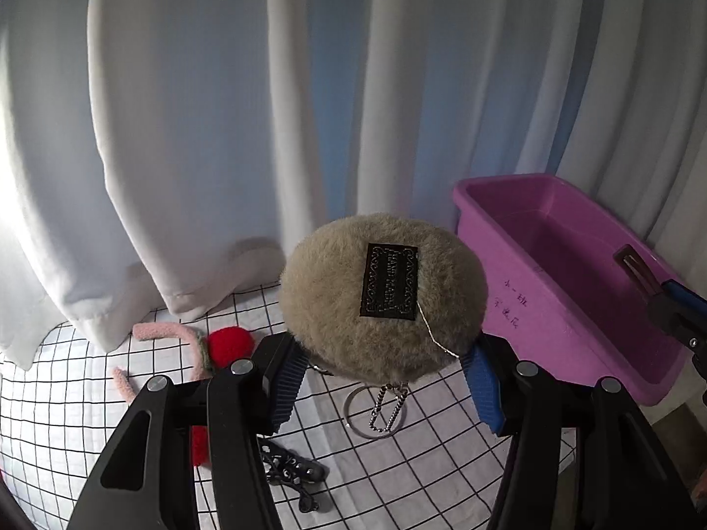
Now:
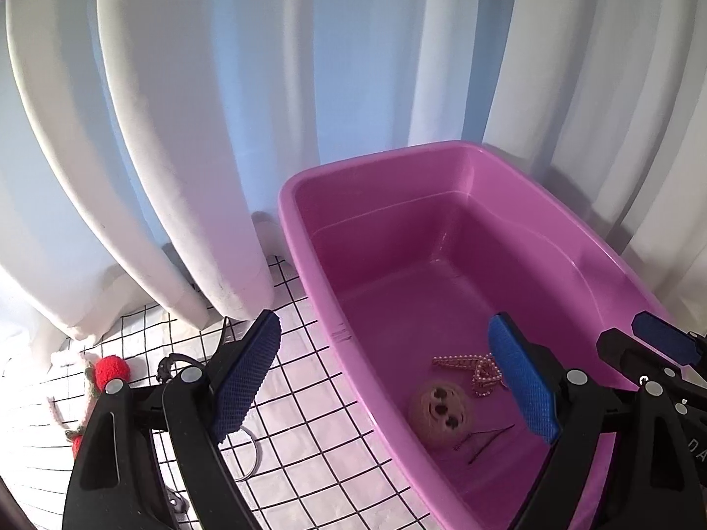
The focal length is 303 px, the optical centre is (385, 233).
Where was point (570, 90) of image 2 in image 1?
[614, 144]
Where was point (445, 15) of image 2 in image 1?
[553, 88]
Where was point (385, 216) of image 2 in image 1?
[498, 223]
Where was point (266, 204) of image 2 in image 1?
hidden
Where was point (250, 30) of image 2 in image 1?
[448, 72]
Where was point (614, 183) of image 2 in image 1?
[644, 209]
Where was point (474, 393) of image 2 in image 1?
hidden
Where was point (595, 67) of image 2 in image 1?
[633, 128]
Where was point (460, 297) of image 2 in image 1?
hidden
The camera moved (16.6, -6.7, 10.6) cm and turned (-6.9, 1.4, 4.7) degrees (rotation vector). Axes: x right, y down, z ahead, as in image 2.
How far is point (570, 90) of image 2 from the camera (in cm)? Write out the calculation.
In image 1: (614, 144)
Lens distortion: too large to triangulate
Depth by eye ≈ 32.7 cm
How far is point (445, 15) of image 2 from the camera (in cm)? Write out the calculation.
In image 1: (553, 88)
Lens distortion: too large to triangulate
Depth by eye ≈ 24.1 cm
